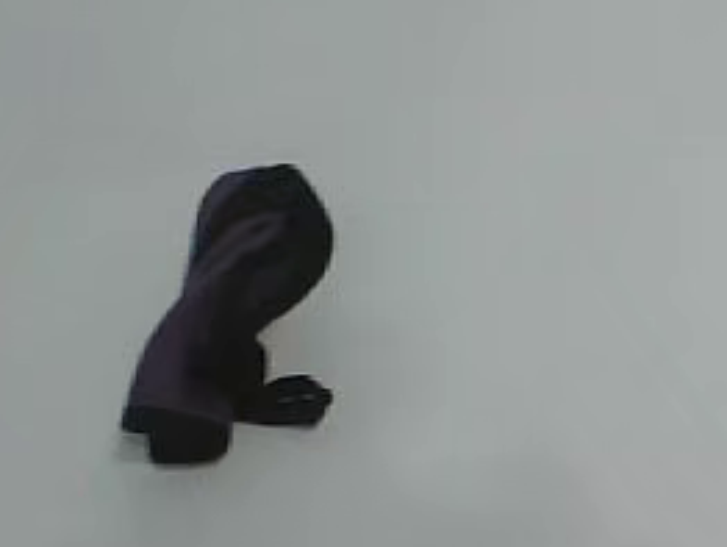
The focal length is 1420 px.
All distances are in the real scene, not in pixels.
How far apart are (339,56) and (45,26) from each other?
145 millimetres

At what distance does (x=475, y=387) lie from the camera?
1.636ft

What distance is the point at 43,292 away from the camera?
0.57 meters

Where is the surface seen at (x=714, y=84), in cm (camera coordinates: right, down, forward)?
(15.0, -8.2, 60.3)

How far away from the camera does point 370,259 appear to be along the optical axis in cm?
55.6

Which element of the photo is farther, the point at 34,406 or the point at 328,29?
the point at 328,29

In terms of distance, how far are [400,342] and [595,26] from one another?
0.21 meters

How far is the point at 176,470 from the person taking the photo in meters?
0.49

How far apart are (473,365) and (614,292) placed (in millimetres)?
62

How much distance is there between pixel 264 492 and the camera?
0.48 metres

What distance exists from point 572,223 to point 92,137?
0.21 m

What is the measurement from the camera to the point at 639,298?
51.7 cm

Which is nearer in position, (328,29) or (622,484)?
(622,484)

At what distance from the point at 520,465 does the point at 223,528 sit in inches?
3.90

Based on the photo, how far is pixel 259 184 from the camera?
1.854 feet

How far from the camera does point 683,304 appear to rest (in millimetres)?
512

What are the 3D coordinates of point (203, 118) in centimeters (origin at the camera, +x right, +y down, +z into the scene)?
(-6.7, -6.6, 63.5)

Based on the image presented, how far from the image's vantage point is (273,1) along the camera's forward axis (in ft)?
2.29

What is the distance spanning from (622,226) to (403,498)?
0.15 m

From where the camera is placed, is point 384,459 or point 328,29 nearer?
point 384,459

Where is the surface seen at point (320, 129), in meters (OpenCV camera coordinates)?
(-0.017, -0.061, 0.620)
